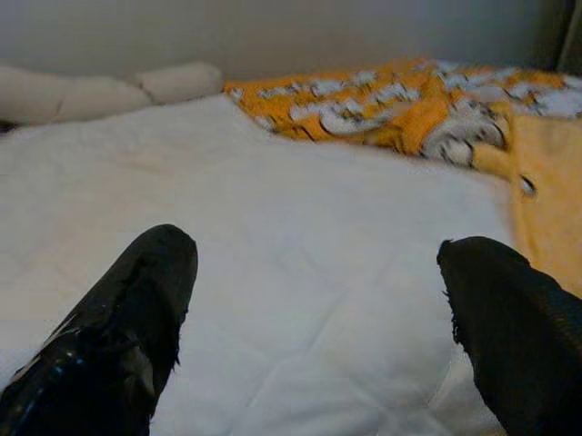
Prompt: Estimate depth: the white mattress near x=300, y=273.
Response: 16.9 inches

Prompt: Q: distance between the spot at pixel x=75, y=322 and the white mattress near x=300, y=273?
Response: 14.8 inches

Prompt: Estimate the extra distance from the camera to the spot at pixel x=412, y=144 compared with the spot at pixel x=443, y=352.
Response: 12.1 inches

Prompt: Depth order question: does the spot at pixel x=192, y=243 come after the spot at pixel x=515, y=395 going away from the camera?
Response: yes

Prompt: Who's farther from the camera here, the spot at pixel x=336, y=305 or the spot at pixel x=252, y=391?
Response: the spot at pixel x=336, y=305

